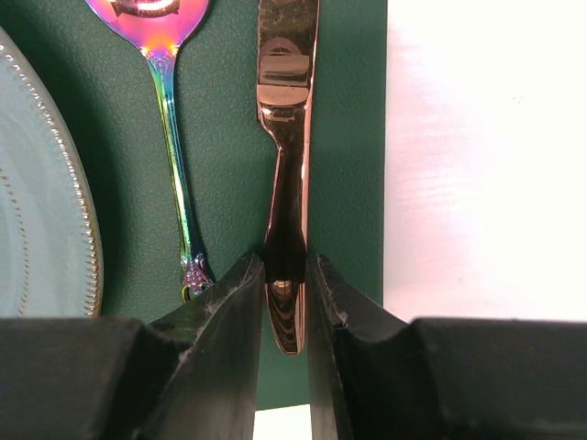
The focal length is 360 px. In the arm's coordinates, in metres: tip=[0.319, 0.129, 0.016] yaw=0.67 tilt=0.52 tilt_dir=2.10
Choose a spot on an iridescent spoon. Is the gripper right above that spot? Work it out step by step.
Iridescent spoon: at (171, 146)
Where the gripper would land: (285, 262)
Gap right in the image: about -0.041 m
Gap up in the image: about 0.048 m
Image right, in the arm's axes = (cos(yaw), sin(yaw)) = (cos(0.67), sin(0.67)) = (0.784, 0.621)
Image up, in the arm's axes = (-sin(yaw), cos(yaw)) = (-0.621, 0.784)
Move = gap right * image right + gap up * image up = -0.041 * (0.784, 0.621) + 0.048 * (-0.621, 0.784) = (-0.062, 0.012) m
New position = tip + move = (0.319, 0.129) + (-0.062, 0.012) = (0.257, 0.141) m
Distance to move = sqrt((-0.062)^2 + 0.012^2) = 0.063 m
Lined up (within 0.02 m)? 0.063 >= 0.02, so no
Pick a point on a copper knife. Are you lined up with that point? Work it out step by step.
Copper knife: at (286, 119)
Where the gripper would land: (285, 262)
Gap right in the image: about 0.001 m
Gap up in the image: about 0.057 m
Image right, in the arm's axes = (cos(yaw), sin(yaw)) = (cos(0.67), sin(0.67)) = (0.784, 0.621)
Image up, in the arm's axes = (-sin(yaw), cos(yaw)) = (-0.621, 0.784)
Move = gap right * image right + gap up * image up = 0.001 * (0.784, 0.621) + 0.057 * (-0.621, 0.784) = (-0.035, 0.045) m
New position = tip + move = (0.319, 0.129) + (-0.035, 0.045) = (0.284, 0.174) m
Distance to move = sqrt((-0.035)^2 + 0.045^2) = 0.057 m
Lined up (within 0.02 m)? 0.057 >= 0.02, so no
